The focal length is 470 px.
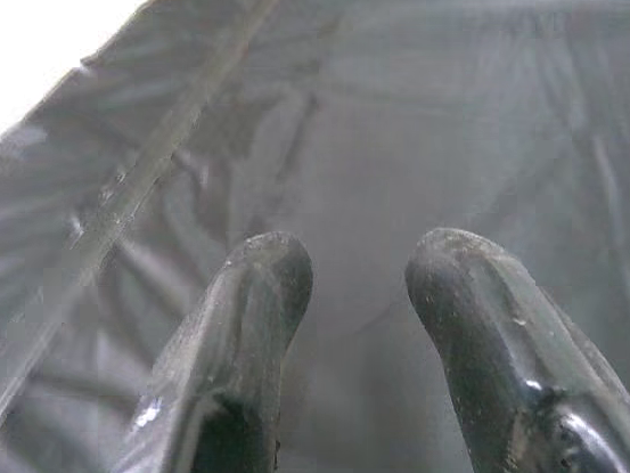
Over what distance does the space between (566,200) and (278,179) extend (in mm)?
141

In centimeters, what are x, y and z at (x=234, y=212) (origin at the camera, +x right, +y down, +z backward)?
(-3.7, -1.1, -21.4)

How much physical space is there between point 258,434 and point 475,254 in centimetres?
4.3

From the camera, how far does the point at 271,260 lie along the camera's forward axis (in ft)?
0.27

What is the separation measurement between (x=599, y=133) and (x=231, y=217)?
0.668 feet

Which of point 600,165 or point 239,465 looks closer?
point 239,465

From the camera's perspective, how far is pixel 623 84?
27.5 cm

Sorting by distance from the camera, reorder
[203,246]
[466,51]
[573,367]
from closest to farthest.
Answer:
[573,367]
[203,246]
[466,51]

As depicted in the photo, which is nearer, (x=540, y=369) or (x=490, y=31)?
(x=540, y=369)

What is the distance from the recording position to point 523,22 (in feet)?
1.06

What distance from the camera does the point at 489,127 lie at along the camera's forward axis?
0.836ft

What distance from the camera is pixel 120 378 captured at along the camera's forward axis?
155 millimetres

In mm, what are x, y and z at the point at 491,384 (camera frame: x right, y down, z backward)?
(24, 20, -63)

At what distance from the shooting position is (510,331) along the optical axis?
0.06 m

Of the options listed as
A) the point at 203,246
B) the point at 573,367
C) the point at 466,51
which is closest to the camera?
the point at 573,367

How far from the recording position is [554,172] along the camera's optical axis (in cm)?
23.2

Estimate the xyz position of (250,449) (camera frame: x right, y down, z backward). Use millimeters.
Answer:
(-8, 28, -61)

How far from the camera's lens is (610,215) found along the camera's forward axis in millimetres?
216

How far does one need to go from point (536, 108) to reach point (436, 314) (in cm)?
23.0

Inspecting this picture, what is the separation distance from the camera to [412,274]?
0.309ft

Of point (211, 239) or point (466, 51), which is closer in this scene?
point (211, 239)

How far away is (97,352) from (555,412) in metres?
0.15
